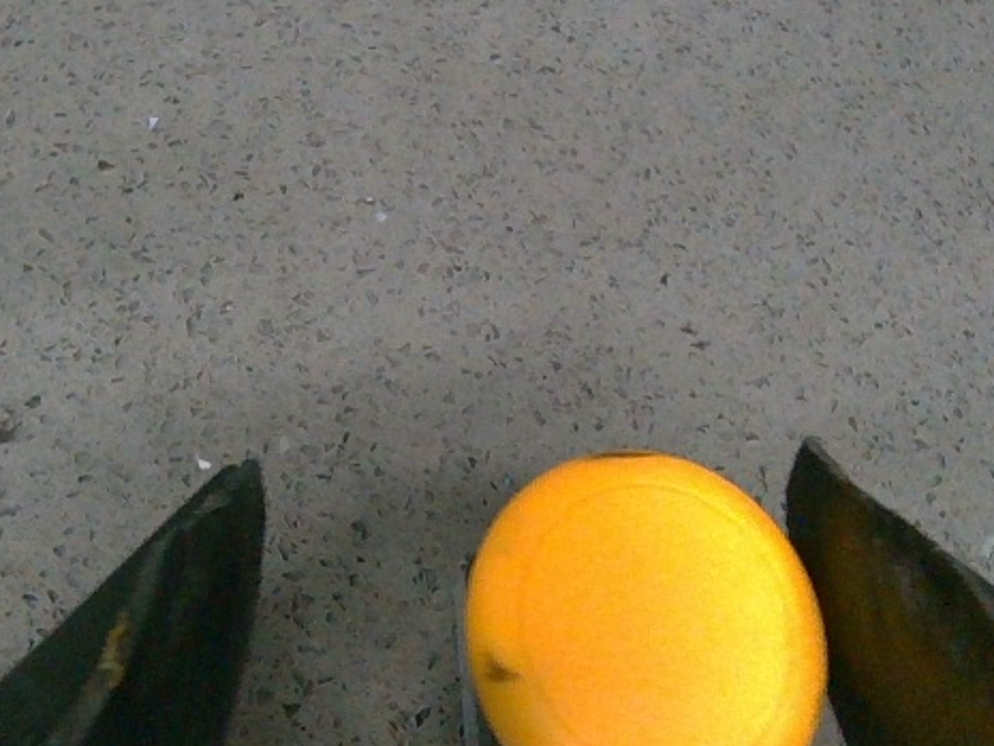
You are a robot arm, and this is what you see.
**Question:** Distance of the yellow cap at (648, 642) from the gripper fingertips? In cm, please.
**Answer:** 2.8 centimeters.

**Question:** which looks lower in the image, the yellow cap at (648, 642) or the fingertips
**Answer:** The yellow cap at (648, 642).

